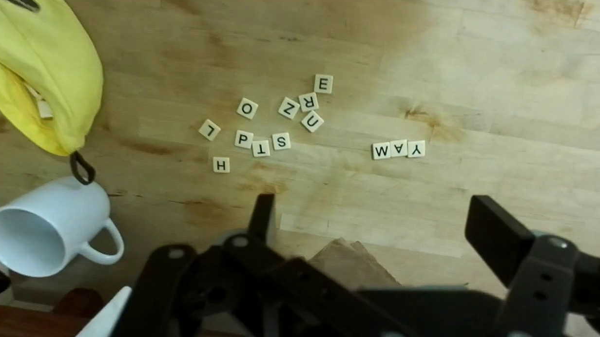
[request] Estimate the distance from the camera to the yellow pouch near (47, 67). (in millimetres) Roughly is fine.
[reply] 348
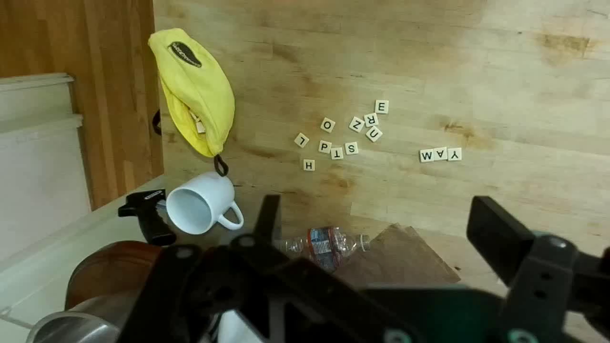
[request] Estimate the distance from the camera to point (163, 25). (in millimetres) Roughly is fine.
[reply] 563
